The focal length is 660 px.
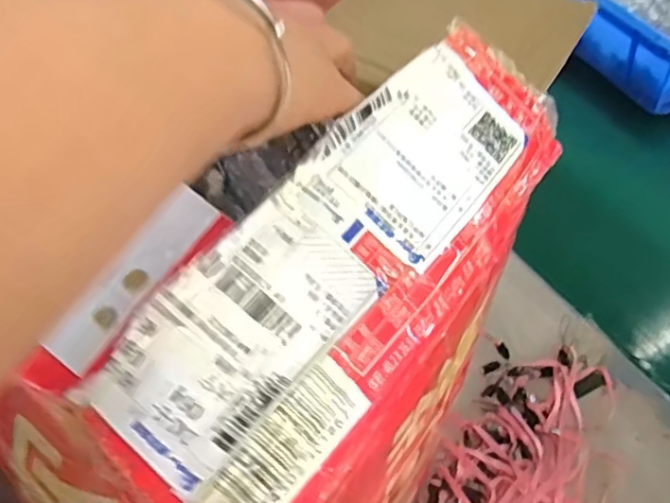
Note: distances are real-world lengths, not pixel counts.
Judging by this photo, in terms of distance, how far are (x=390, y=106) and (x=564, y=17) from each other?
15.9 centimetres

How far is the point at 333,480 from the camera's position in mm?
229

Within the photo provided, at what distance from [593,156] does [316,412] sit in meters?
1.118

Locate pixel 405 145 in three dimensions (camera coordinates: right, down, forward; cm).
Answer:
(3.0, -4.5, 28.1)

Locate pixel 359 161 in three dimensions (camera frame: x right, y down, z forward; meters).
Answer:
(0.010, -0.037, 0.271)

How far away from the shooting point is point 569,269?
1.270 metres

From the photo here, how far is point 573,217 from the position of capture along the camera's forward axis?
49.62 inches

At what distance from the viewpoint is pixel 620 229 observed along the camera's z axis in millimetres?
1187

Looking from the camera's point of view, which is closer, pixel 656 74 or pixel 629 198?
pixel 656 74

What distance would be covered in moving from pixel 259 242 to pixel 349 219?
0.037m

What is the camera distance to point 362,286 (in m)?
0.252

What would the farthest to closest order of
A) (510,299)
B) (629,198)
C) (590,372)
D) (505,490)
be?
(629,198), (510,299), (590,372), (505,490)

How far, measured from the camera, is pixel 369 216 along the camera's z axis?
26.4cm

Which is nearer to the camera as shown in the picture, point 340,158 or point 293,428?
point 293,428

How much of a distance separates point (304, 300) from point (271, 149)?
7.2cm

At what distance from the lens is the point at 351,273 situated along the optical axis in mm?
254

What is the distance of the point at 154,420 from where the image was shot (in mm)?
226

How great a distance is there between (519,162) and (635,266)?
3.149ft

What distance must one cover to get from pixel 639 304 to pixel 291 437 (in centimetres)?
107.9

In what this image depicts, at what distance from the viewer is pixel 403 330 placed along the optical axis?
0.252 meters

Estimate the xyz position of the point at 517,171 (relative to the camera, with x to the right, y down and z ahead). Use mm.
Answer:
(86, -38, 310)

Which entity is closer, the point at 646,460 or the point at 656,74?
the point at 646,460

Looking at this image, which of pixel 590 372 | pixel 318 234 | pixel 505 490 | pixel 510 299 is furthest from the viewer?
pixel 510 299
